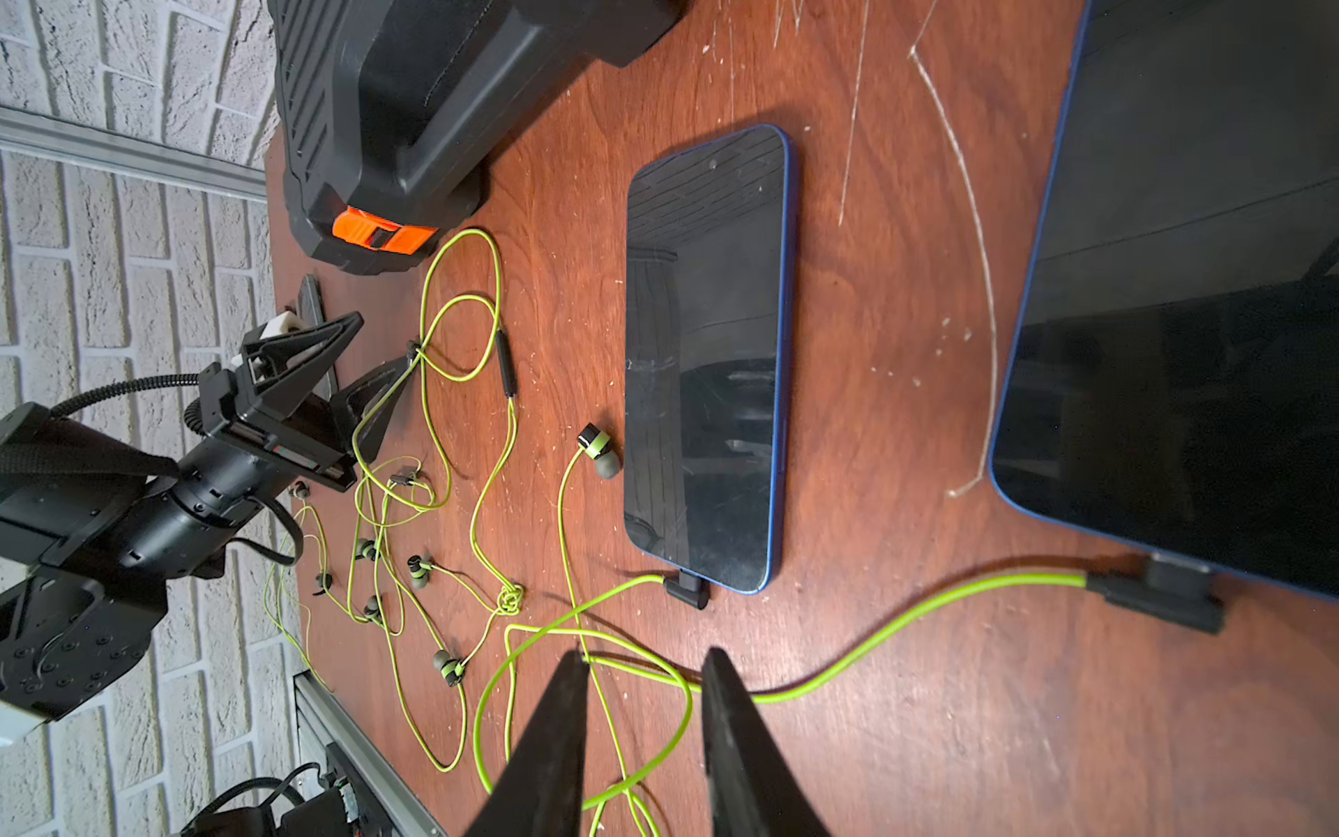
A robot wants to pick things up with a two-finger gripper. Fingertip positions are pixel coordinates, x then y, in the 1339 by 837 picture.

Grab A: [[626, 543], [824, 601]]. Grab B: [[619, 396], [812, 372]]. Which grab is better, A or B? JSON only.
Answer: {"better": "B", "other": "slips"}

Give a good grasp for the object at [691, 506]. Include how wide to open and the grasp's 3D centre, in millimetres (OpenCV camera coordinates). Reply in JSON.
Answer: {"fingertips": [[616, 380], [816, 396]], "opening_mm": 90, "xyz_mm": [20, -8, 177]}

